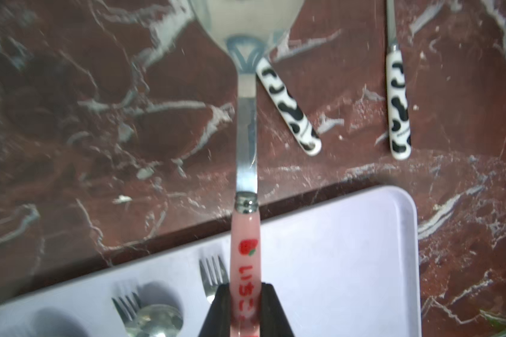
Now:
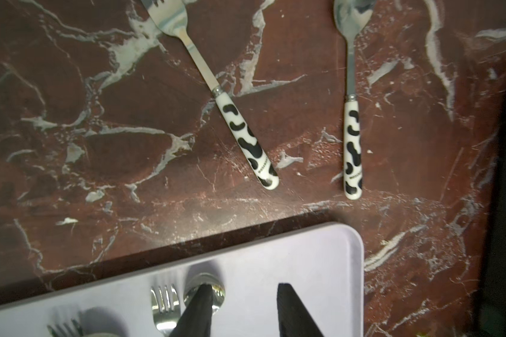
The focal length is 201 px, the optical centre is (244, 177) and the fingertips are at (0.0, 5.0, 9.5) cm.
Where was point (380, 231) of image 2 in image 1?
[431, 195]
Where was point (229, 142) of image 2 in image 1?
[268, 109]
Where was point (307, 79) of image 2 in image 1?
[344, 34]
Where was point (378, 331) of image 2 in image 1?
[435, 305]
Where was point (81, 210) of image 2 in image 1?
[134, 188]
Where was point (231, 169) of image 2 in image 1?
[271, 137]
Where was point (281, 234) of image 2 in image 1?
[326, 201]
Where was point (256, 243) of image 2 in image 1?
[300, 212]
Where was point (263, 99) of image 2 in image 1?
[300, 61]
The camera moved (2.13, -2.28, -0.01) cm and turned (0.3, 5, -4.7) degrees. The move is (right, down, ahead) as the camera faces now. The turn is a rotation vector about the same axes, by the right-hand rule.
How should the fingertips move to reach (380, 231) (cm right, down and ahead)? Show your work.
In image 1: (431, 195)
Lens distortion: small, but non-square pixels can throw off triangulation
Estimated depth ≈ 21.8 cm
Right of the camera ≈ 14.7 cm
Down from the camera ≈ 5.5 cm
Offset = (right, down, depth) − fingertips = (14.7, 5.5, 21.8) − (0.0, 5.0, 9.5) = (14.7, 0.5, 12.3) cm
Between the fingers? no
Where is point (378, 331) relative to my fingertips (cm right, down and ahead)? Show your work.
In image 1: (435, 305)
Lens distortion: small, but non-square pixels can throw off triangulation
Estimated depth ≈ 25.2 cm
Right of the camera ≈ 16.9 cm
Down from the camera ≈ 18.1 cm
Offset = (right, down, depth) − fingertips = (16.9, 18.1, 25.2) − (0.0, 5.0, 9.5) = (16.9, 13.1, 15.7) cm
Between the fingers? no
